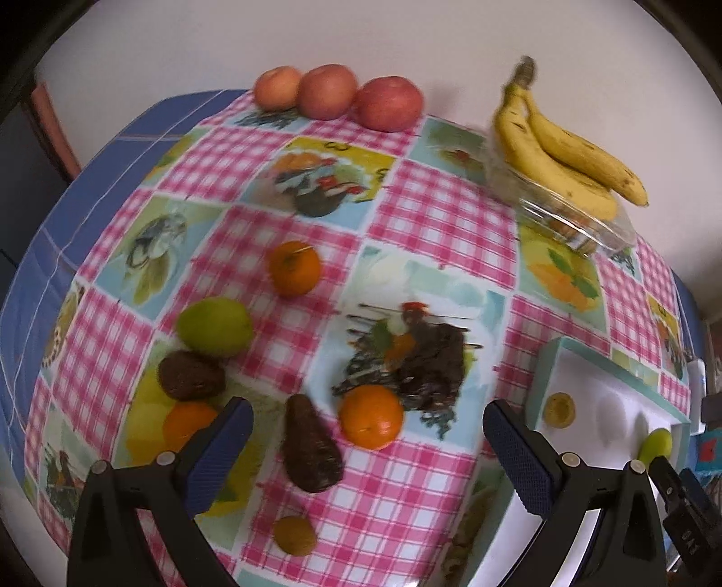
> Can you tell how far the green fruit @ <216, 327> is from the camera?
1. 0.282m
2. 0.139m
2. 0.139m
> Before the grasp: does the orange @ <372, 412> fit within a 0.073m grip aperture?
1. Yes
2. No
1. Yes
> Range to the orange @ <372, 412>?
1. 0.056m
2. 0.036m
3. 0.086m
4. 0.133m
4. 0.133m
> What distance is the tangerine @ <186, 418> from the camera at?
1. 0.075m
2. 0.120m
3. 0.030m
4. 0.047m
2. 0.120m
